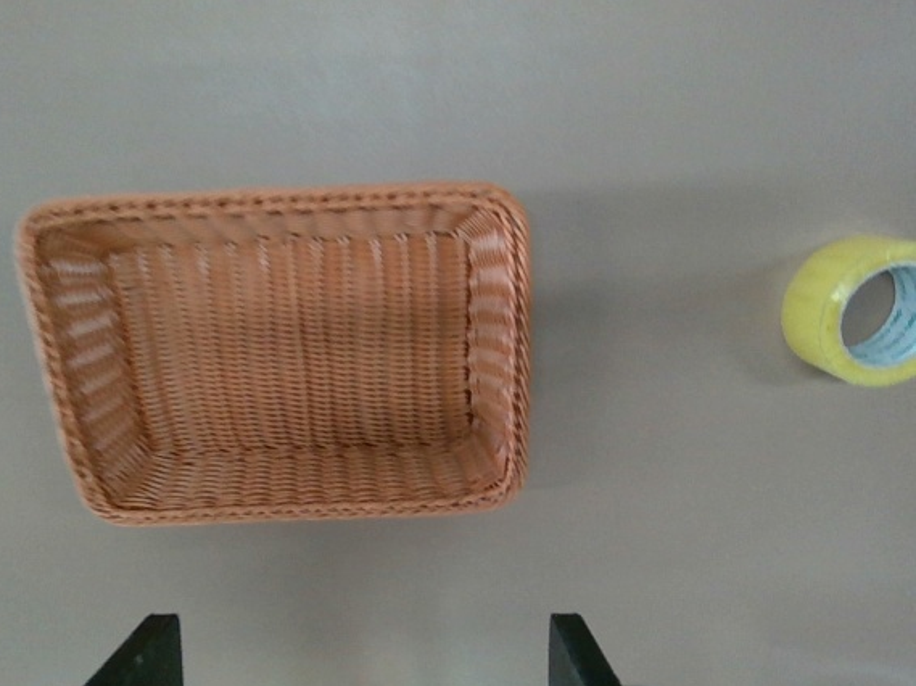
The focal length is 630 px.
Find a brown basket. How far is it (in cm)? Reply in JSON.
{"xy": [284, 353], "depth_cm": 49.7}
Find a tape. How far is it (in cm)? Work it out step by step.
Position in the image: (816, 297)
Edges: (848, 239), (848, 380)
Apparent size = 380 - 239 = 141 px
Actual size ~ 10.7 cm
Distance from the camera = focal length * actual size / apparent size = 630 * 10.7 / 141 = 47.8 cm
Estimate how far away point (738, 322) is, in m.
0.499
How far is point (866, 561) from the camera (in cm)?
57.6
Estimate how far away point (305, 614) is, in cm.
58.3
